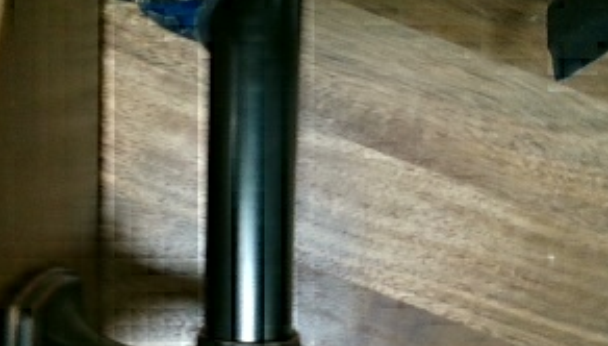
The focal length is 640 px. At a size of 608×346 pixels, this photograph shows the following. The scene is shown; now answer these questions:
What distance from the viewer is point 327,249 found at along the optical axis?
219 mm

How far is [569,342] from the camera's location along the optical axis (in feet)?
0.744

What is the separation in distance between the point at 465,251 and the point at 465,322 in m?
0.024

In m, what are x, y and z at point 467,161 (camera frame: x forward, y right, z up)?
(0.224, 0.056, 0.004)

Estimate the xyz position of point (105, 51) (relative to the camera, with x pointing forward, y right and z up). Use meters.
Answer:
(0.210, -0.066, 0.040)

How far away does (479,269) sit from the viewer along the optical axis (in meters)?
0.224

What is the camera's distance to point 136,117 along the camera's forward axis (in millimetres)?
211

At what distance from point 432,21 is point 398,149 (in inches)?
1.76

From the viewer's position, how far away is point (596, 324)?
22.8 cm

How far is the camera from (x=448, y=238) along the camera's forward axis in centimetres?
22.3

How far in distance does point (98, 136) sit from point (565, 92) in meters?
0.159

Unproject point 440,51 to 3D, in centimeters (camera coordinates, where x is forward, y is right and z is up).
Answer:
(22.4, 4.6, 4.2)

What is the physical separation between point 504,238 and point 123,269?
130 mm

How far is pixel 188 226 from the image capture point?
0.213m

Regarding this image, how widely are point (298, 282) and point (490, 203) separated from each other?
7.1cm

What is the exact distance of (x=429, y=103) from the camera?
22.3 cm

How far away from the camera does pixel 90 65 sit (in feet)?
0.661

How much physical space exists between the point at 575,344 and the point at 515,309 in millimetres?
24
